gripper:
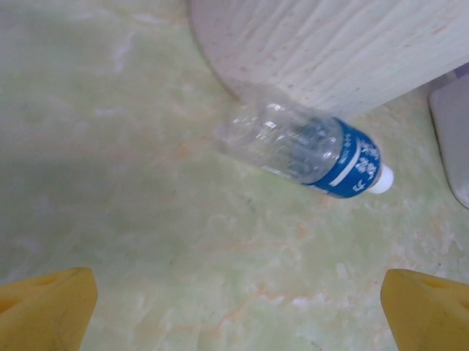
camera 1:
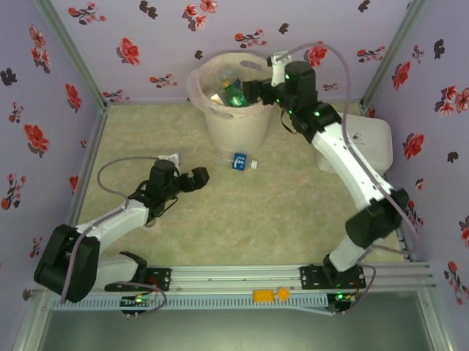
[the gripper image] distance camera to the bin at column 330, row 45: 189 mm.
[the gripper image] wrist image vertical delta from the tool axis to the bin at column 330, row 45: Up 56 mm.
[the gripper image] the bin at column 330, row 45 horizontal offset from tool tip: Right 59 mm.
